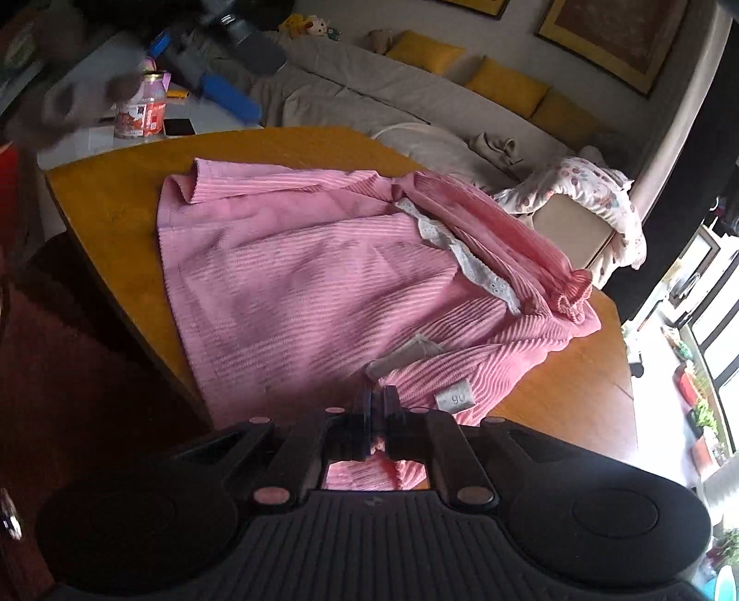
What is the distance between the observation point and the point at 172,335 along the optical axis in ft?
0.509

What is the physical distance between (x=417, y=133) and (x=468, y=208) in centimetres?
100.9

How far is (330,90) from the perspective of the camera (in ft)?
4.660

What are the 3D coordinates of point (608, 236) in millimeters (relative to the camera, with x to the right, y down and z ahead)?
(686, -228, 817)

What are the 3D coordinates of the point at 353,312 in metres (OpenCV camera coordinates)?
(-0.013, -0.001, 0.211)

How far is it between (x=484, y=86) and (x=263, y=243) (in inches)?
71.64

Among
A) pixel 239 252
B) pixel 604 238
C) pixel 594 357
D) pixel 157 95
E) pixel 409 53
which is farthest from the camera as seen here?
pixel 409 53

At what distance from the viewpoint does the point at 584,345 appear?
32.7 centimetres

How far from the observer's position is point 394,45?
165.0 centimetres

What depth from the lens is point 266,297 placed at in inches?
7.65

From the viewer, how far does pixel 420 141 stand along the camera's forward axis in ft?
3.736

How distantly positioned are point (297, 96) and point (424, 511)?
1618mm

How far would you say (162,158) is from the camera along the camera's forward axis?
0.283 meters

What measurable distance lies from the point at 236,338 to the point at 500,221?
30.7 cm

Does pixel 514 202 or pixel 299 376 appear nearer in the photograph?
pixel 299 376

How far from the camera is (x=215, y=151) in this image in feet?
1.081

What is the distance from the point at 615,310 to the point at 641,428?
1.348m

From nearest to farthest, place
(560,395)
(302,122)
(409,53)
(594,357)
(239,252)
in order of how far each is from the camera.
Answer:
1. (239,252)
2. (560,395)
3. (594,357)
4. (302,122)
5. (409,53)

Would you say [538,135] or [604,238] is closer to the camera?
[604,238]

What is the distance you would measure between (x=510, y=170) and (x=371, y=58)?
115.3 centimetres

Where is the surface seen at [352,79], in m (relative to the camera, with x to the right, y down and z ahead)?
(-0.135, -1.403, 1.704)

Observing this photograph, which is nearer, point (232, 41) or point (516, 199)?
point (232, 41)

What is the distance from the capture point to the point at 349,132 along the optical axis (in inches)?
22.78
